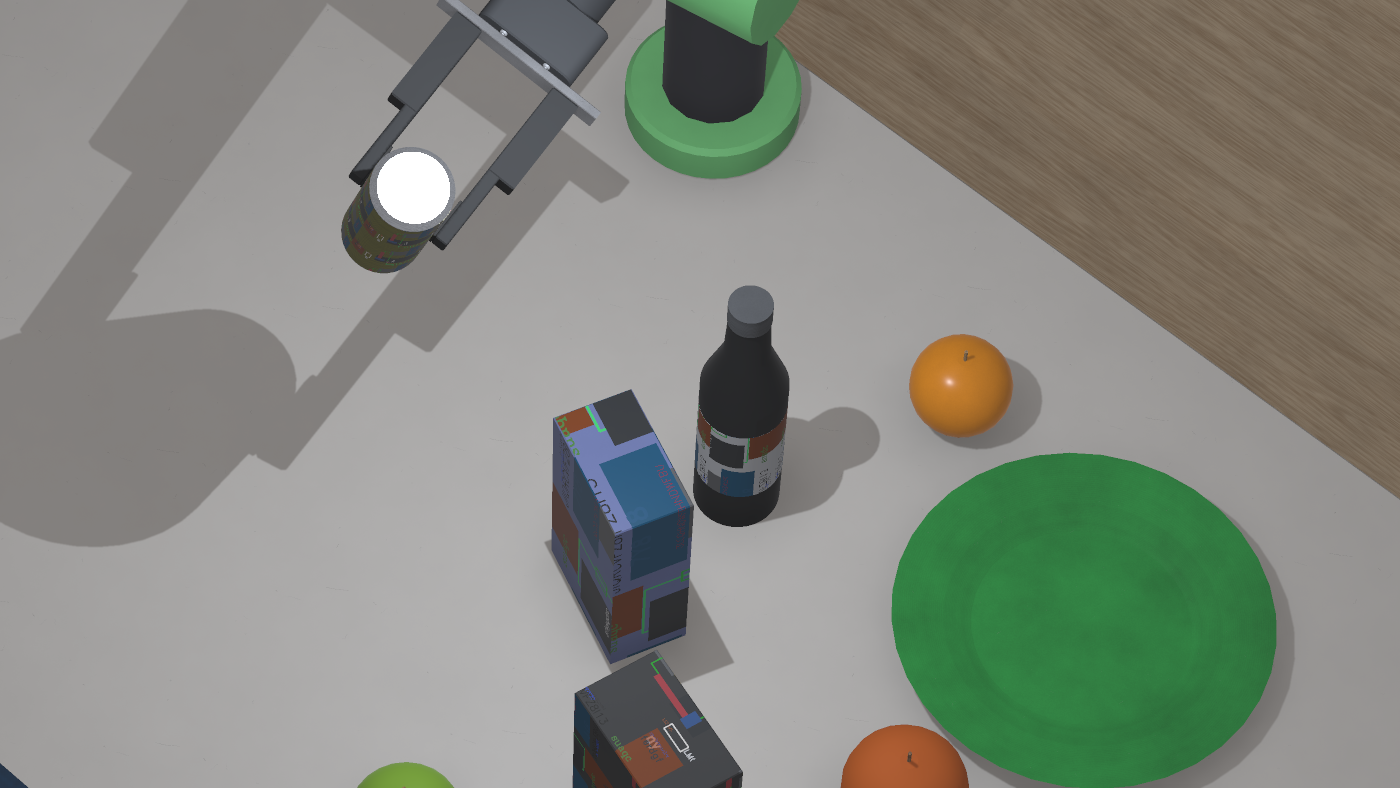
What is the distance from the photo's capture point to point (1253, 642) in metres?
3.040

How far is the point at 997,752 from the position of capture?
2987 mm

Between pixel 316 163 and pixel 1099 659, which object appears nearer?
pixel 1099 659

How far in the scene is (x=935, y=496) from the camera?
3.111 meters

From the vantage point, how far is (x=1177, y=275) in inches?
161.67

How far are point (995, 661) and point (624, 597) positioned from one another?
0.870ft

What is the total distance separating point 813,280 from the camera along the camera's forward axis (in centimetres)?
320.5

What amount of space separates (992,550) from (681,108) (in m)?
0.408

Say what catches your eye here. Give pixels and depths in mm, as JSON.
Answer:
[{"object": "box", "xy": [621, 525], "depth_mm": 2891}, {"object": "bottle", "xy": [742, 417], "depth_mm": 2975}]

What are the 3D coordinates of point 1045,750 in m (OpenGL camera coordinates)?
(0.230, -0.237, -2.993)

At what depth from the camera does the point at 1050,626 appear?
305.4 centimetres

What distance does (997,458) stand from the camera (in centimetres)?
313.0

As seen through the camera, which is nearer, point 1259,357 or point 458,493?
point 458,493

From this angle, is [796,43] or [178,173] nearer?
[178,173]

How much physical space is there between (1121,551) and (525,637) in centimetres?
41.4

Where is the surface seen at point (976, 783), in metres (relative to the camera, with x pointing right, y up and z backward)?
(0.184, -0.259, -2.992)

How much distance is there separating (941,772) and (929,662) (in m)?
0.129

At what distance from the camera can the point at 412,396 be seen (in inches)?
123.65
